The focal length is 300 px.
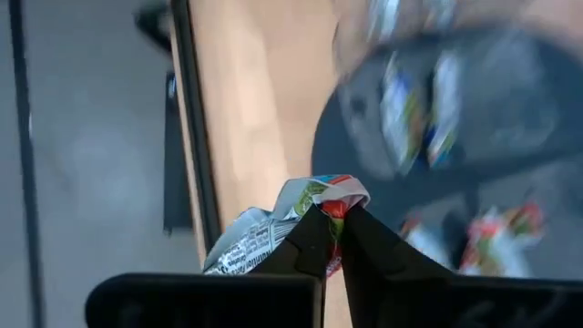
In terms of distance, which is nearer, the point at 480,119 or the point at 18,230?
the point at 480,119

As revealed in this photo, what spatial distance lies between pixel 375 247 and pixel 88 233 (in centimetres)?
168.2

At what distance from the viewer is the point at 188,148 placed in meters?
0.401

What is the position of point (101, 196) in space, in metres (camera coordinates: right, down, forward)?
(-0.924, 0.141, 1.403)

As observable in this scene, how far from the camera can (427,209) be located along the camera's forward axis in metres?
0.344

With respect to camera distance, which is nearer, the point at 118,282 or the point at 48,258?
the point at 118,282

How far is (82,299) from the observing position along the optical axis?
1357 millimetres

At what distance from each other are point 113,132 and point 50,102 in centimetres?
42.0

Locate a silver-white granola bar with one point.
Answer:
[250,239]

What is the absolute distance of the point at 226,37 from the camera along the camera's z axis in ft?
1.341

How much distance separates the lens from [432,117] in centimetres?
35.5

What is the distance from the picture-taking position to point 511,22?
353 mm

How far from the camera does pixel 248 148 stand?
38.6 cm

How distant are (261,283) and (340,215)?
6.2cm

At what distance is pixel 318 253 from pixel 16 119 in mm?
2083

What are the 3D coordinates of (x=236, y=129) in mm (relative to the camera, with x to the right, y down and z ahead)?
(-77, -49, 391)

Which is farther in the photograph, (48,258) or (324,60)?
(48,258)

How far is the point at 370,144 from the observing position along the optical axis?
0.362 metres
